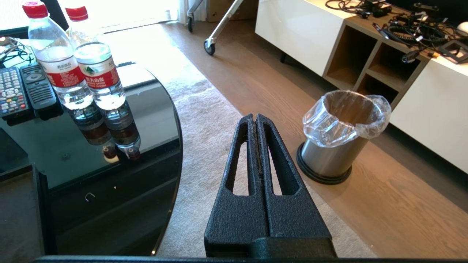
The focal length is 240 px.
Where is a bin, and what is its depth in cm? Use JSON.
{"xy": [337, 125], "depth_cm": 73.1}
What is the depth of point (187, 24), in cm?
189.2
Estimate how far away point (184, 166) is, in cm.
96.6
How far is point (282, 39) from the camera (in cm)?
142.4
